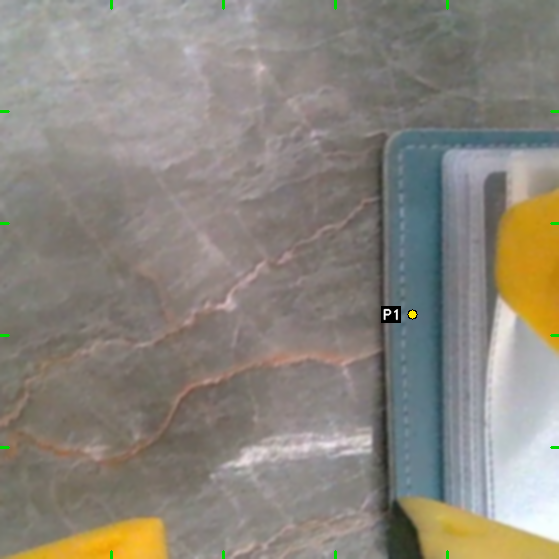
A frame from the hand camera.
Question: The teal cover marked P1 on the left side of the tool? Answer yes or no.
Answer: no

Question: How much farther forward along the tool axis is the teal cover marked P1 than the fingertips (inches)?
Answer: 2.1 inches

